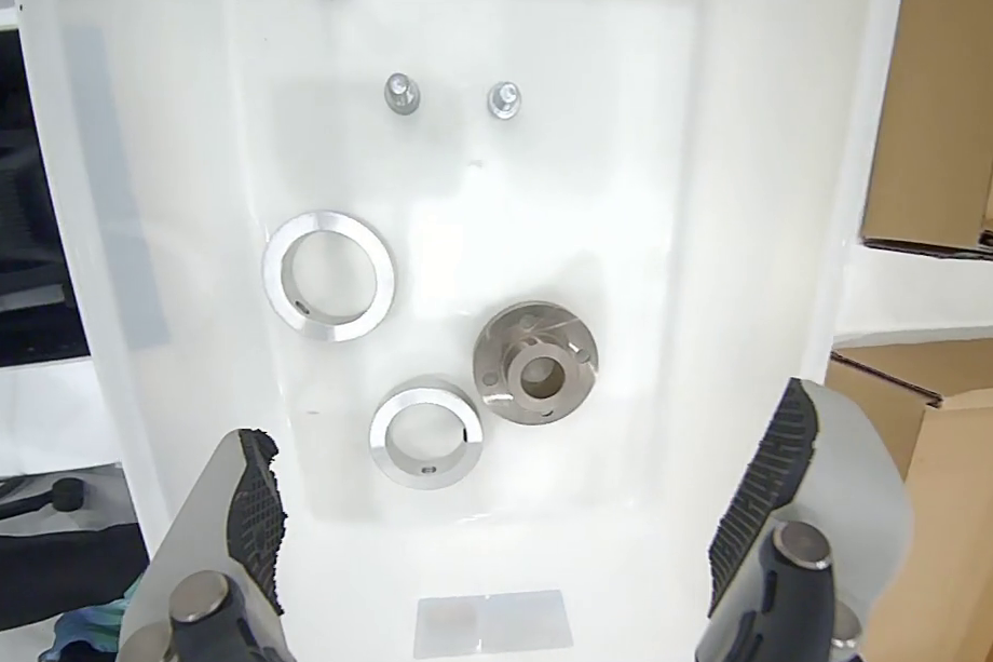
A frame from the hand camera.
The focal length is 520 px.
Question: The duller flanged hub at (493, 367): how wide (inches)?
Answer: About 2.2 inches.

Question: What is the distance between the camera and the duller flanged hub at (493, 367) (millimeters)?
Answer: About 224 millimeters.

